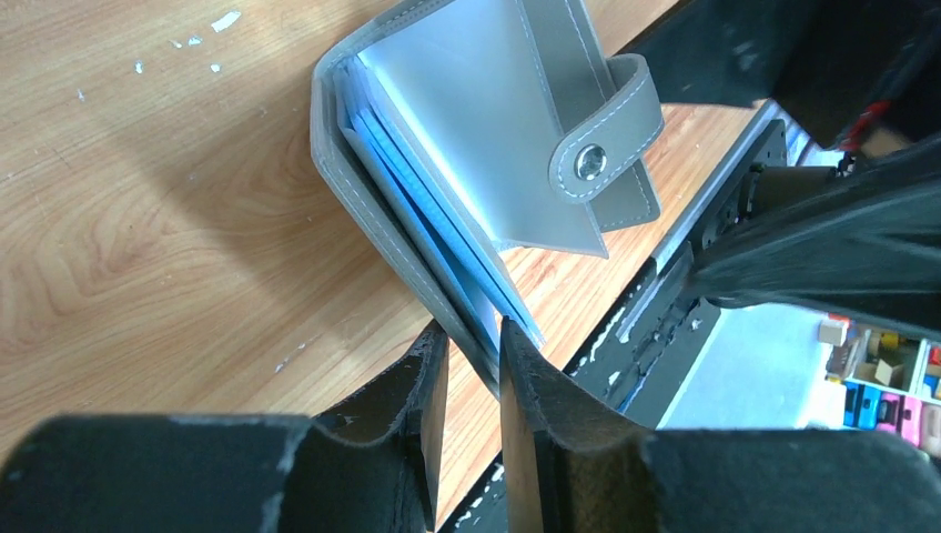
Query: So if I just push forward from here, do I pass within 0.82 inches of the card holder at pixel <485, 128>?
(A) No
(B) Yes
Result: A
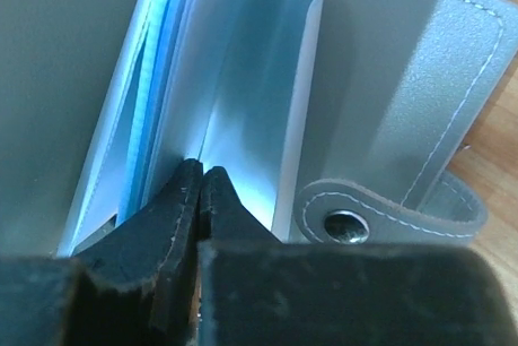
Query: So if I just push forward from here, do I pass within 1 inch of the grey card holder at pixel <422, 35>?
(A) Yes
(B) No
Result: B
